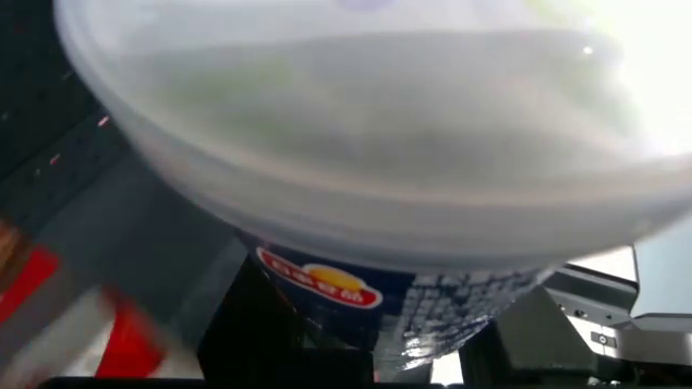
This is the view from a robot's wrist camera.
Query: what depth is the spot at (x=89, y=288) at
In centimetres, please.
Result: 28.1
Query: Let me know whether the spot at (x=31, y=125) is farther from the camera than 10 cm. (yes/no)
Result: yes
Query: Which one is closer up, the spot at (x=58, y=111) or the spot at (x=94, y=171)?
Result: spot at (x=58, y=111)
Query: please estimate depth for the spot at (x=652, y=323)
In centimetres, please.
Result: 38.1
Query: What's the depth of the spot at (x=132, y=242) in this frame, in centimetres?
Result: 30.5
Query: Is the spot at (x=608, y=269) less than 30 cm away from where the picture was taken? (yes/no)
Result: no
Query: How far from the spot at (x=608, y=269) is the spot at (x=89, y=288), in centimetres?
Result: 53.3
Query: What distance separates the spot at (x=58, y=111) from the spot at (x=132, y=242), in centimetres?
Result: 12.5
